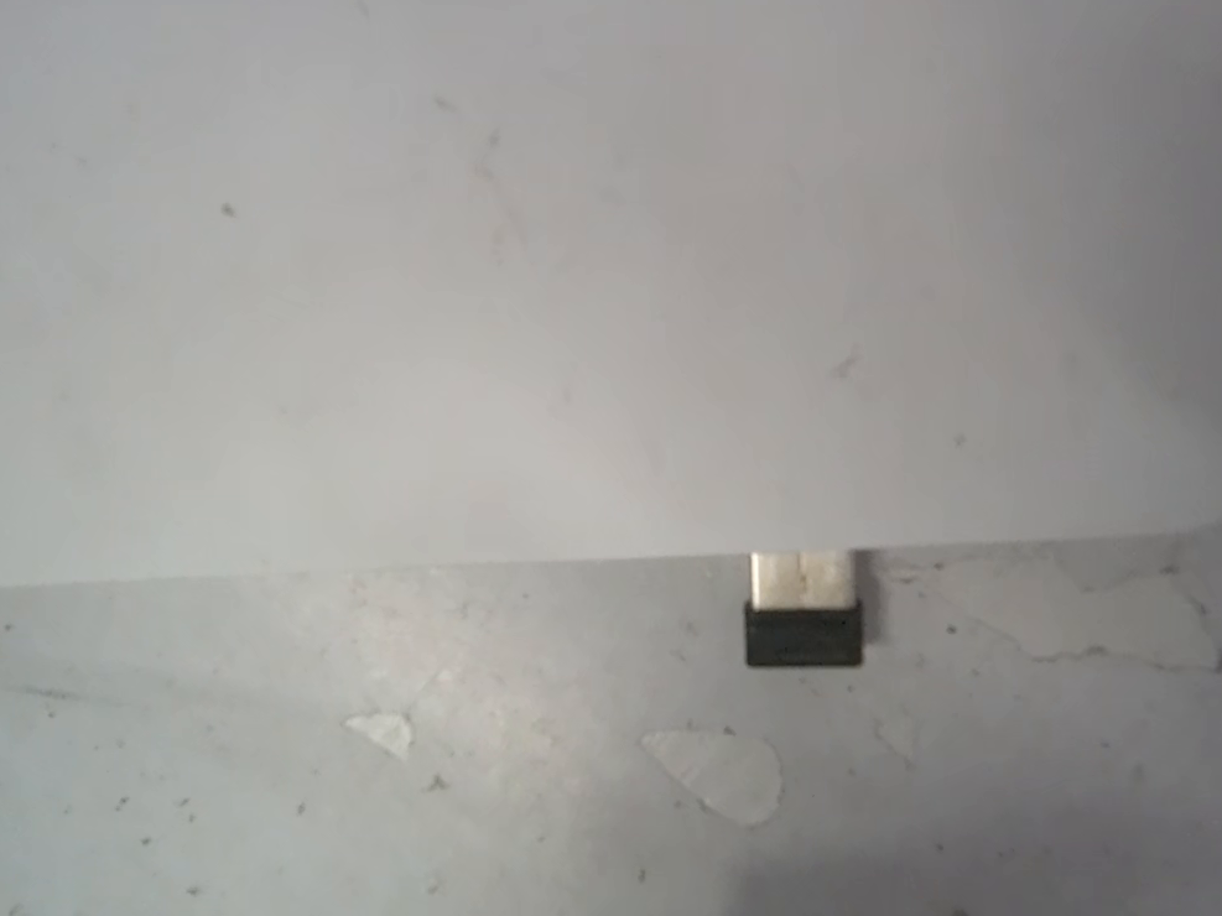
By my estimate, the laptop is 9.9 centimeters from the camera.
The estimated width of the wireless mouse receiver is 1.5 centimeters.
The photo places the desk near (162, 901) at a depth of 11.8 centimeters.
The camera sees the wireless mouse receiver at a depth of 10.4 centimeters.
